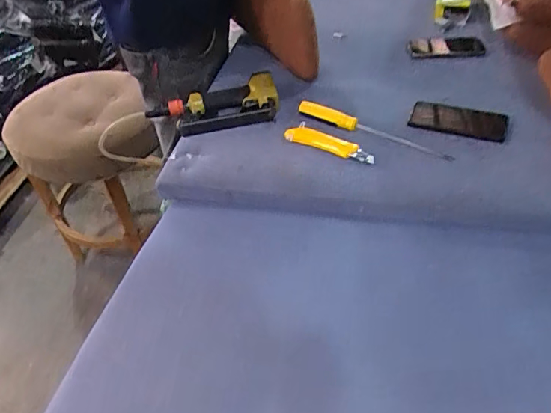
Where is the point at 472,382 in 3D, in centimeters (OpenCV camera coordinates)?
(22.5, 20.2, 53.1)

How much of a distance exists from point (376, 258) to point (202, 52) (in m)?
0.626

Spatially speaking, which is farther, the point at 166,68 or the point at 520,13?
the point at 166,68

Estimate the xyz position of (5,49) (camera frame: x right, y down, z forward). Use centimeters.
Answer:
(-116.6, -67.8, 200.4)

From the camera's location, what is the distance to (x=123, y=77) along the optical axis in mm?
1417

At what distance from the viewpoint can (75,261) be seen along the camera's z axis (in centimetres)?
178.7

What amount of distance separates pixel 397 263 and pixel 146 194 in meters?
1.618

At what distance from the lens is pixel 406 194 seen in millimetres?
716

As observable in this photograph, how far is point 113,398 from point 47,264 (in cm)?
142.1

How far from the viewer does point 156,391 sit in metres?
0.576

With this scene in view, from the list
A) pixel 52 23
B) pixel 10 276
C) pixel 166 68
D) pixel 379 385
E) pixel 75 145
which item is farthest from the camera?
pixel 52 23

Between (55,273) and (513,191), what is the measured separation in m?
1.654

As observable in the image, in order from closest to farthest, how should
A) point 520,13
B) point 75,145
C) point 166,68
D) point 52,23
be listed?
point 520,13
point 166,68
point 75,145
point 52,23

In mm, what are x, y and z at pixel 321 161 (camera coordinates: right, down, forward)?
(78, -76, 783)

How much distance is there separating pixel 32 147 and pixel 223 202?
813mm

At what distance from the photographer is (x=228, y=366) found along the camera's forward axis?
1.923ft

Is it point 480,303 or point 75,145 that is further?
point 75,145

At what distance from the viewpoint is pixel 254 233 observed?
742mm

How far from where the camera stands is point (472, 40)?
100.2 cm

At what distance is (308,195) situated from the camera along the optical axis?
0.748 metres

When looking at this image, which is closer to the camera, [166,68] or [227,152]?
[227,152]

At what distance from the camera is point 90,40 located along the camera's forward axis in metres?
2.521

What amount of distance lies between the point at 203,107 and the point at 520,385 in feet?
2.310
